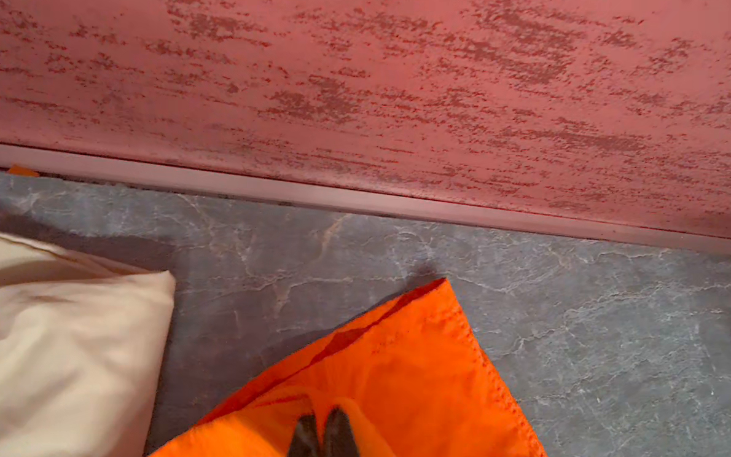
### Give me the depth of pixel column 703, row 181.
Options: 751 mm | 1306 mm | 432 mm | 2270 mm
432 mm

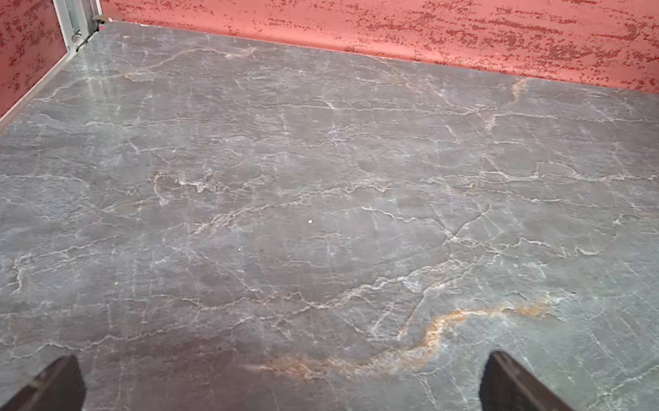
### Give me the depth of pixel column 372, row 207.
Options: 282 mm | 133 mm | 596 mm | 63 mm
282 mm

